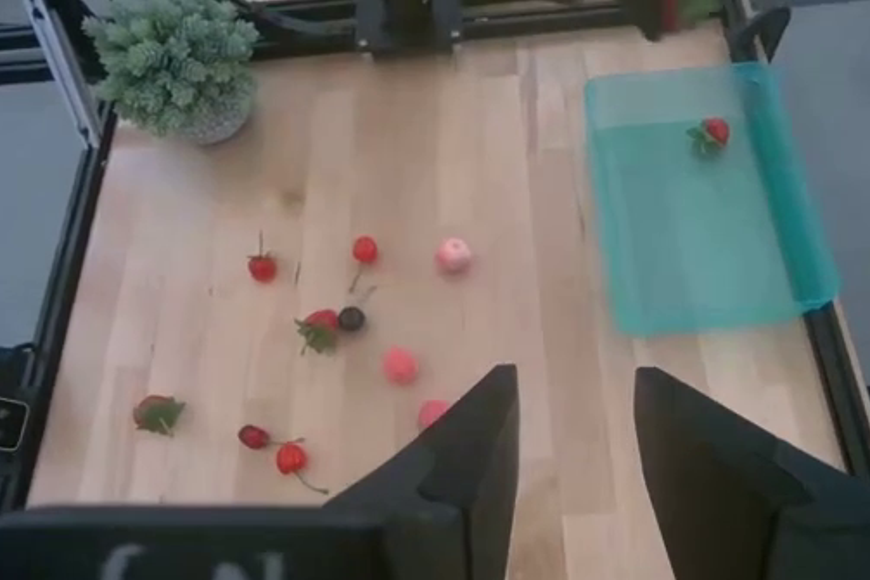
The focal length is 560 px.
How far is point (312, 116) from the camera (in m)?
0.629
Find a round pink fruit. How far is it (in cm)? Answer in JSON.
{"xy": [452, 257], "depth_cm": 53.3}
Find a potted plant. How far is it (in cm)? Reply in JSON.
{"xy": [175, 42], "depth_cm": 50.5}
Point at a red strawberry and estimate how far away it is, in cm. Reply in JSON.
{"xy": [317, 328], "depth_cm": 50.9}
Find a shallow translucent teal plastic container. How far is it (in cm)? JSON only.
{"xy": [713, 243], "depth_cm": 55.2}
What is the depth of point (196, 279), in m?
0.561
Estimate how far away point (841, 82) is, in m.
1.660
